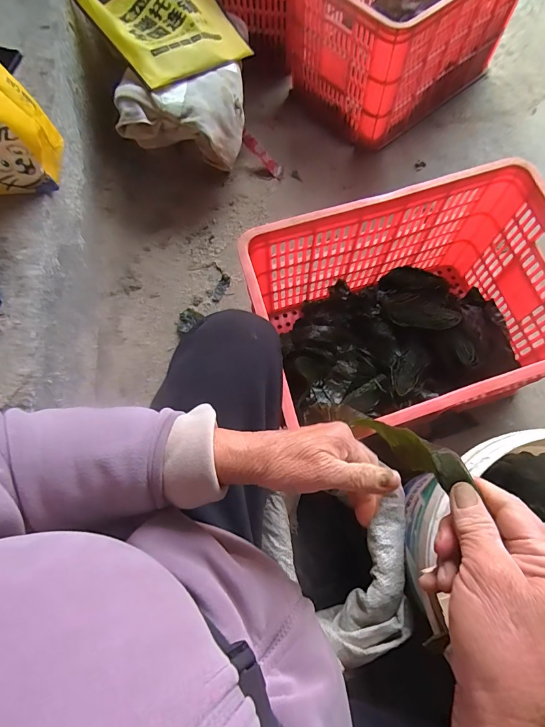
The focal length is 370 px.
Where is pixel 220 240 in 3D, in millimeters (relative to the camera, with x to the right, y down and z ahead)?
(-128, -305, 937)

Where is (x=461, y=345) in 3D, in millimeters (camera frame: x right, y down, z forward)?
(368, -34, 717)

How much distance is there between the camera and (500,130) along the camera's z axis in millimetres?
1035

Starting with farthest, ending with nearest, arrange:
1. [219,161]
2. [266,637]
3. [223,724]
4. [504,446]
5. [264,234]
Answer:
[219,161] → [264,234] → [504,446] → [266,637] → [223,724]

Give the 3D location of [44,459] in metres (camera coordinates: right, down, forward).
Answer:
(-0.163, 0.069, 0.274)

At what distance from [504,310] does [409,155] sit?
52.6cm

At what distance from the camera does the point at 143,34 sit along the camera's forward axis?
884mm

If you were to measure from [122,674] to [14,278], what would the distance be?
661 millimetres

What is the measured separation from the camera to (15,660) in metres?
0.136

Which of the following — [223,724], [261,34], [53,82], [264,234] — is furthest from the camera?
[261,34]

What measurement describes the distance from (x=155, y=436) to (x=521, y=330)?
75.1cm

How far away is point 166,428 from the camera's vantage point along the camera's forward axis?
288 mm

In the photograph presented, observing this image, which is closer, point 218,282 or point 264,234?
point 264,234

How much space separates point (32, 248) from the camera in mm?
649

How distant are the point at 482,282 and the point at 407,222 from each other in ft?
0.844

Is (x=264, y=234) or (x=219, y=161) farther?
(x=219, y=161)

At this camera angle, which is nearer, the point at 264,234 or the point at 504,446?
the point at 504,446

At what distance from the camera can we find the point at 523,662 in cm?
16.2

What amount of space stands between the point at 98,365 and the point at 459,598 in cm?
79.0

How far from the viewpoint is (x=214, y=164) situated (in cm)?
96.2

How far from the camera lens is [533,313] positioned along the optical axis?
2.272ft

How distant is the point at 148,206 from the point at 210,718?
1.055m

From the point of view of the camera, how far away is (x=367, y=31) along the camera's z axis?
814 mm
